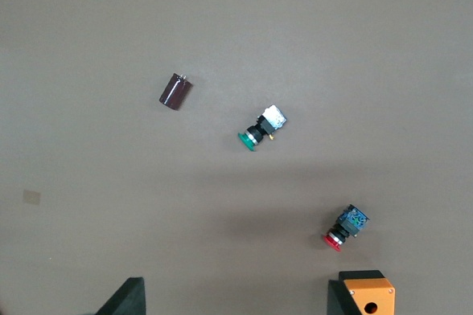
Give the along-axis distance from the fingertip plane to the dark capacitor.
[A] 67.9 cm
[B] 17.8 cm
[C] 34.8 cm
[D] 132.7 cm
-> C
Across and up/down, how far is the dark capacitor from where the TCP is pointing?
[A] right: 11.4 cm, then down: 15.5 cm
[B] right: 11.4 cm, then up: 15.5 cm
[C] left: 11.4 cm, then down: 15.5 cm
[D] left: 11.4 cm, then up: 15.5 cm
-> D
